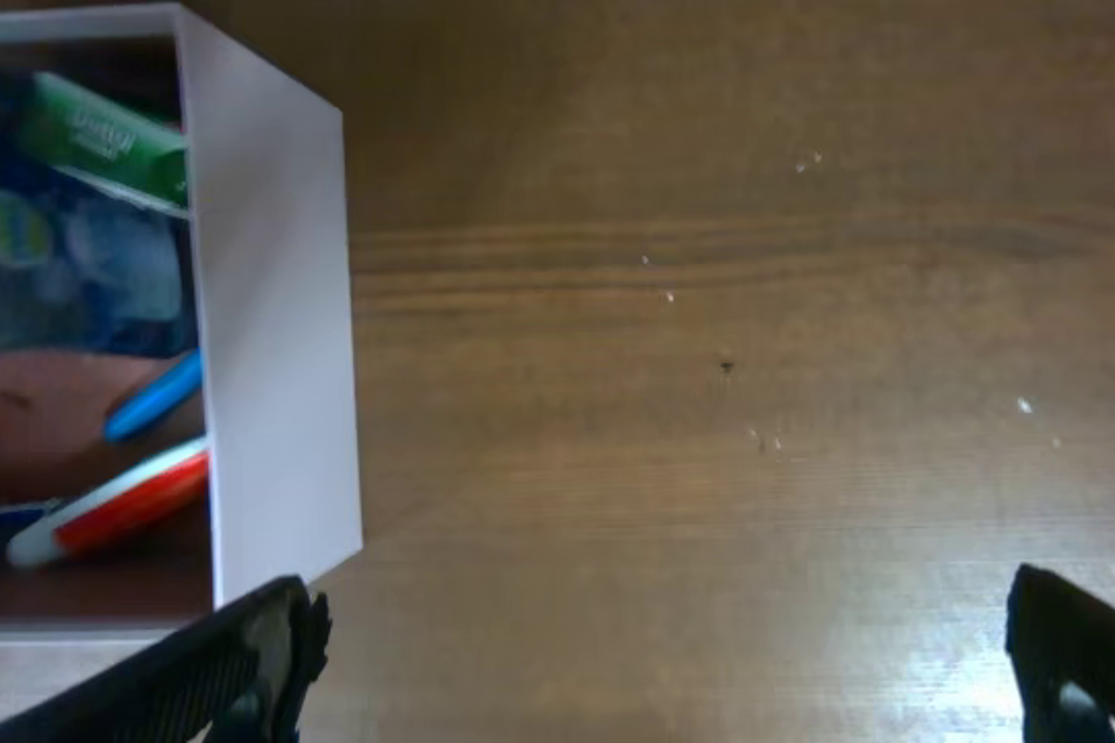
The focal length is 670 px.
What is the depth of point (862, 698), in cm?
28.3
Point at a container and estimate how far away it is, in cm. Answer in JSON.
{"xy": [281, 310], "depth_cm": 23.6}
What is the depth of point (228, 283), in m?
0.21
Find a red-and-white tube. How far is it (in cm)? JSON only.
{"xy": [116, 506], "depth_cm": 26.8}
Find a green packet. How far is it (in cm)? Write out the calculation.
Pixel: (106, 126)
Edge pixels: (96, 177), (122, 106)
Span in the image = √((122 - 96)² + (177 - 106)²) = 76 px
Real span ≈ 2.3 cm
Depth = focal length · real span / span in the image = 670 · 2.3 / 76 = 20.3 cm
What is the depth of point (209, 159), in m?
0.20
